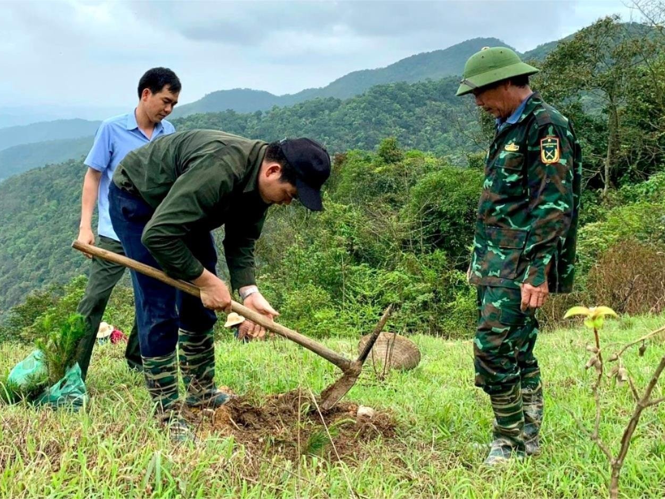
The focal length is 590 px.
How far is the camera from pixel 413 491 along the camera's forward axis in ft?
8.35

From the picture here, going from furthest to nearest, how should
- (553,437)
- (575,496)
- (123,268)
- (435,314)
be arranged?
(435,314) → (123,268) → (553,437) → (575,496)

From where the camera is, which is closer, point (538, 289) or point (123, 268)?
point (538, 289)

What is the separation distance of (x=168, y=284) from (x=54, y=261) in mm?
48177

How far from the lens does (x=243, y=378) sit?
3.97 meters

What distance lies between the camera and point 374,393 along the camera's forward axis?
3.84m

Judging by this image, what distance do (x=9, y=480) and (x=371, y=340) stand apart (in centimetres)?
168

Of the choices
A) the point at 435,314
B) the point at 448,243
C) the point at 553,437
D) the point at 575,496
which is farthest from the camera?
the point at 448,243

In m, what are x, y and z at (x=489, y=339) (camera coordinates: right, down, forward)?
(0.71, 0.41, 2.66)

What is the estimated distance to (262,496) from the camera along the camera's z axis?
7.75 ft

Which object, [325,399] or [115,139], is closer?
[325,399]

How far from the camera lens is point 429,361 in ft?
17.2

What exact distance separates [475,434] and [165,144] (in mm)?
2140

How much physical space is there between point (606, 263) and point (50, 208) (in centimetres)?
5917

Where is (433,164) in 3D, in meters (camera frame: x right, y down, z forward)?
(3.78, -3.18, 22.07)

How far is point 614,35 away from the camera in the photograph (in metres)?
18.3

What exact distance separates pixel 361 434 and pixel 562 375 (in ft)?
5.79

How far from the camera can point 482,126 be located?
1998cm

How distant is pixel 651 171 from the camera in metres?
18.3

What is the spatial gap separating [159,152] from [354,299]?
19.6 ft

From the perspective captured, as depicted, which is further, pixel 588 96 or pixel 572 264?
pixel 588 96

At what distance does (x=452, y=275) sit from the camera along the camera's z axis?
1491cm

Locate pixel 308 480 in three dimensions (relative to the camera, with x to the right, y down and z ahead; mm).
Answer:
(-98, 956, 2458)
